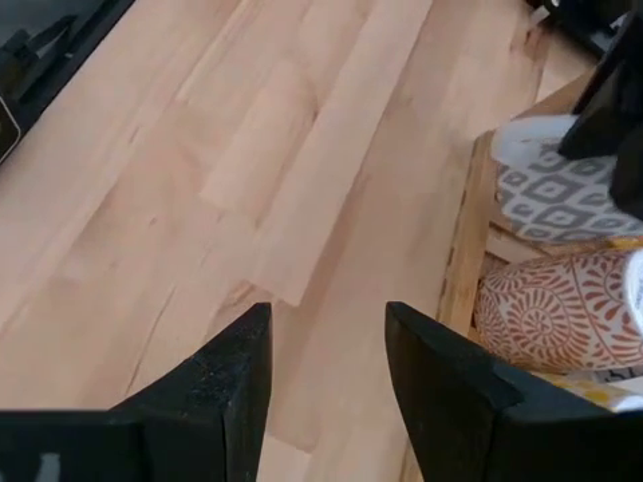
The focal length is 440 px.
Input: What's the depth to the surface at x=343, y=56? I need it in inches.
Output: 13.9 in
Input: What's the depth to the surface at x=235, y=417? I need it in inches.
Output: 2.6 in
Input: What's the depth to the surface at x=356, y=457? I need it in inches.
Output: 10.9 in
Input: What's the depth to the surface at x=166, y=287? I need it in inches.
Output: 10.0 in
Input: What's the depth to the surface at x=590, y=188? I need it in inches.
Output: 10.4 in
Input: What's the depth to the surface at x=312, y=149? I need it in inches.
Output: 12.6 in
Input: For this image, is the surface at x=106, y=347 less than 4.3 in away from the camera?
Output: No
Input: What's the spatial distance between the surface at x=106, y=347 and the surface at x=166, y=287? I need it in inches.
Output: 1.8 in
